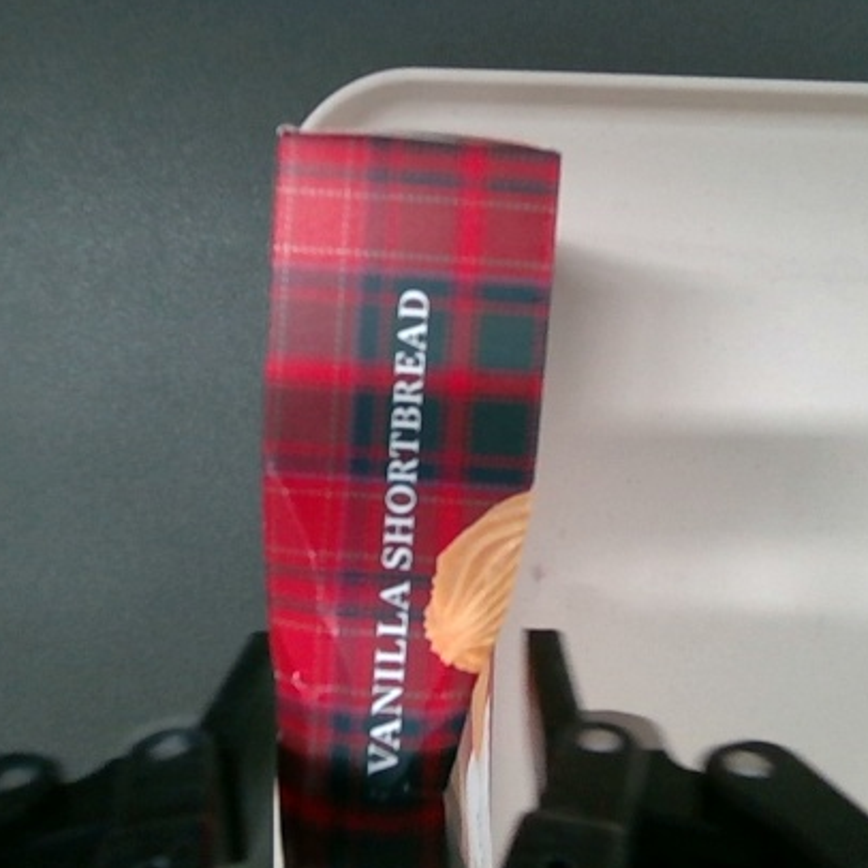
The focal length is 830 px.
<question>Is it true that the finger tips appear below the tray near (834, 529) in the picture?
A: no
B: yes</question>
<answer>B</answer>
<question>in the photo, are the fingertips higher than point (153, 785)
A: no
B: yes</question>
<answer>B</answer>
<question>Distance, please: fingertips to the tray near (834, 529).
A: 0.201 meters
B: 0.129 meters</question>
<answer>B</answer>
